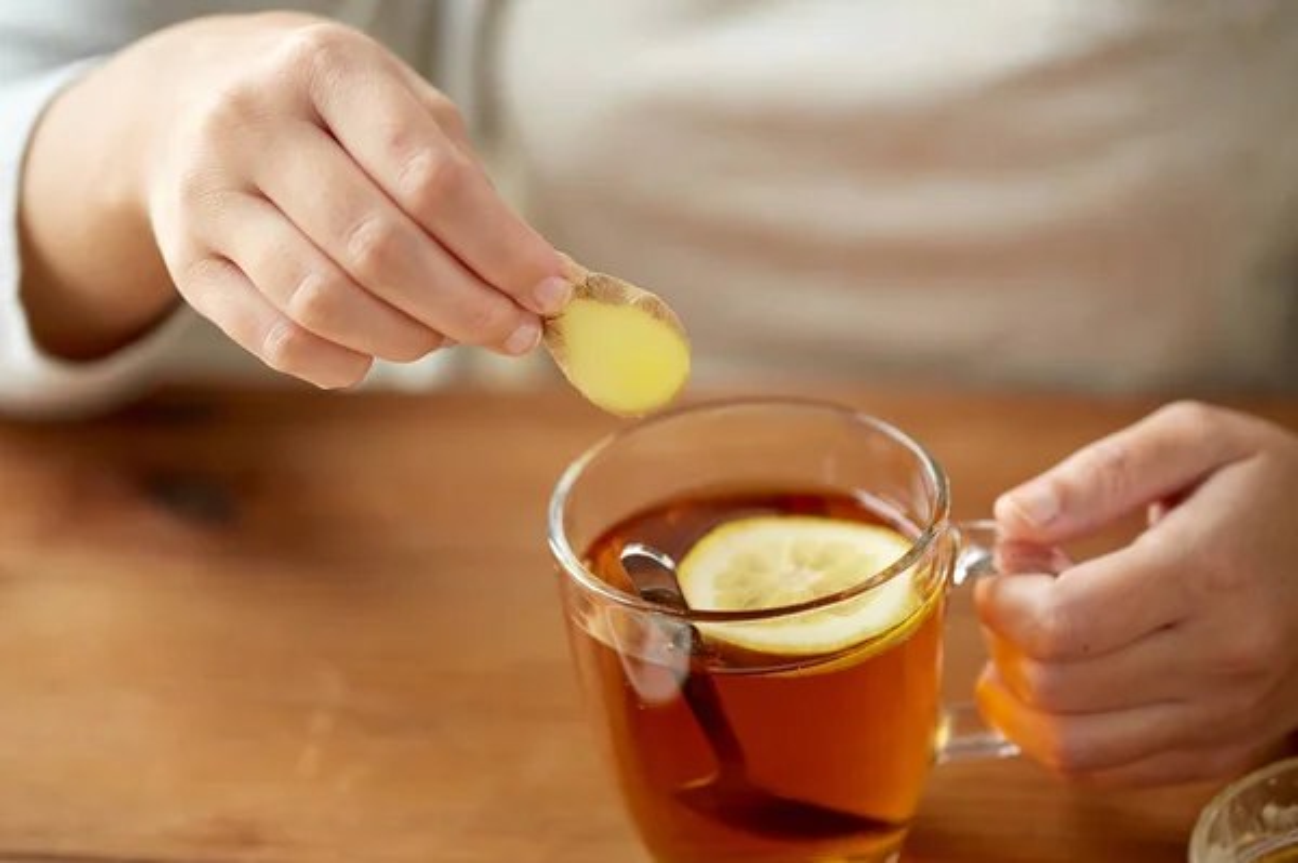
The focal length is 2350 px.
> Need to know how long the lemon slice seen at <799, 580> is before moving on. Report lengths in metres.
0.052
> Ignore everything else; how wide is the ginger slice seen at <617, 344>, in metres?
0.026
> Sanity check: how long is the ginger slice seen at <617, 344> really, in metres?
0.038
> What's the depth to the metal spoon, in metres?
0.491
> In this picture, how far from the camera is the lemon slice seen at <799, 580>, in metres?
0.510
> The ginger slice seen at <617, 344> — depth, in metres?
0.495
